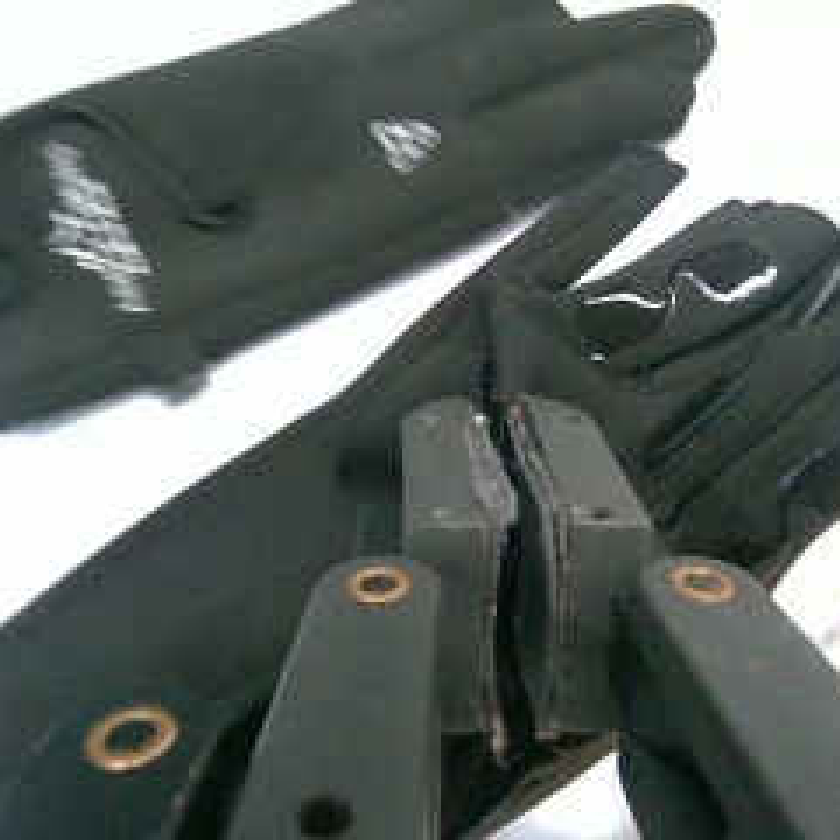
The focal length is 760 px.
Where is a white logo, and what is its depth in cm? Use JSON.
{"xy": [89, 236], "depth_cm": 18.3}
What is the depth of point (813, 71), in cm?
20.9
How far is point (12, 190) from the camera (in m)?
0.186
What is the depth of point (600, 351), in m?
0.136
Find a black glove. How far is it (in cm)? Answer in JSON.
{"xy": [194, 201], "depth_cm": 18.8}
